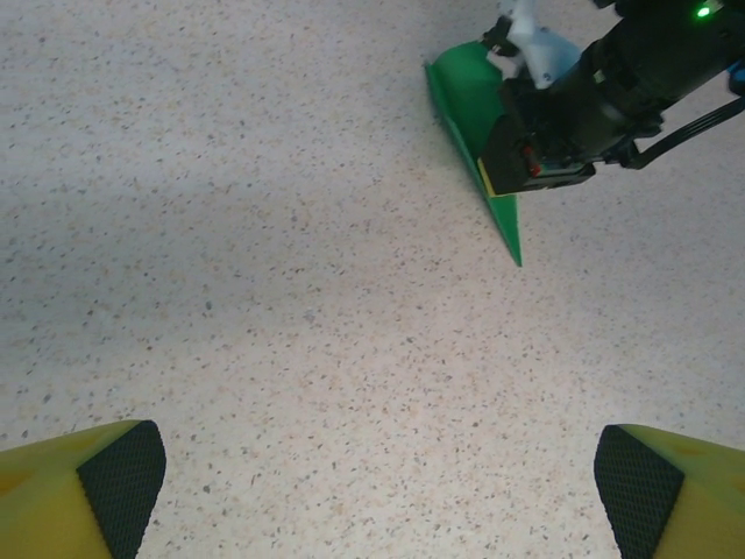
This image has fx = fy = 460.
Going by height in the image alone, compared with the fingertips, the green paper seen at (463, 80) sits higher.
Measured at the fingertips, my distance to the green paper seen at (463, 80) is 36.2 centimeters.
